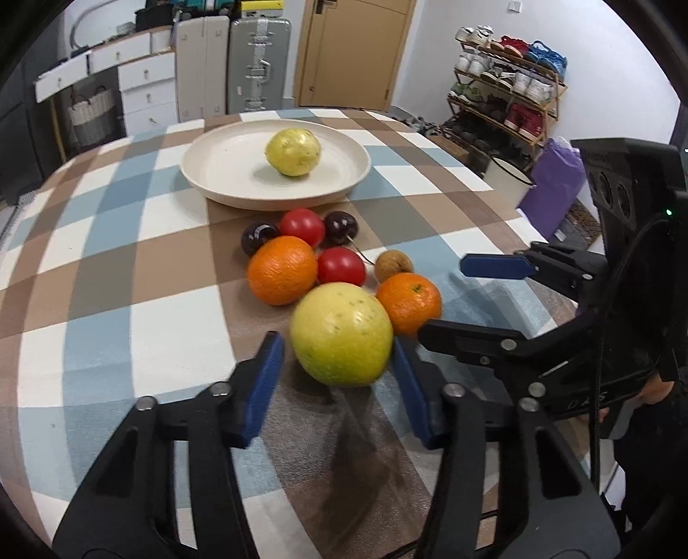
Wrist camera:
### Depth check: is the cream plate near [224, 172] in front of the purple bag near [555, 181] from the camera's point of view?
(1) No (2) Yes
(2) Yes

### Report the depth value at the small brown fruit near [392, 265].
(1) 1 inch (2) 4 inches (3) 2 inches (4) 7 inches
(4) 7 inches

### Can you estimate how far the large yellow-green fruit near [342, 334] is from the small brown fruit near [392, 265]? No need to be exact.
3 inches.

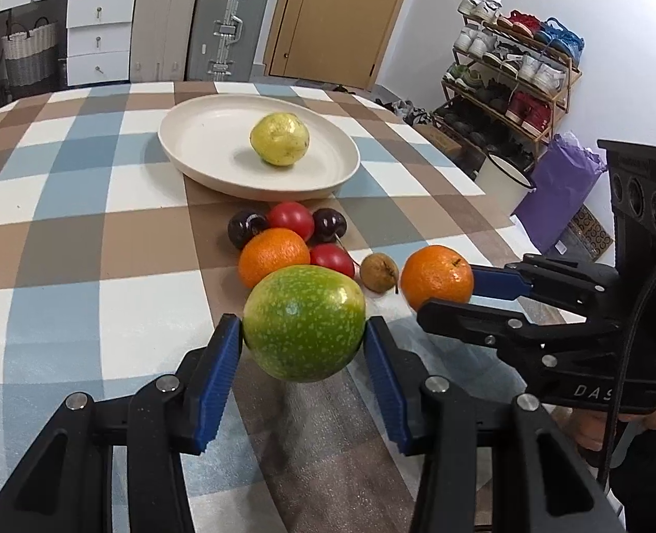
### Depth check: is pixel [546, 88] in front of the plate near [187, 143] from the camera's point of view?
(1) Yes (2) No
(2) No

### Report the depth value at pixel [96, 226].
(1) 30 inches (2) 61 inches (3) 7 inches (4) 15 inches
(3) 7 inches

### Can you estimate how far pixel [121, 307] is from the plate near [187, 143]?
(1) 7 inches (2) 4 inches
(1) 7 inches

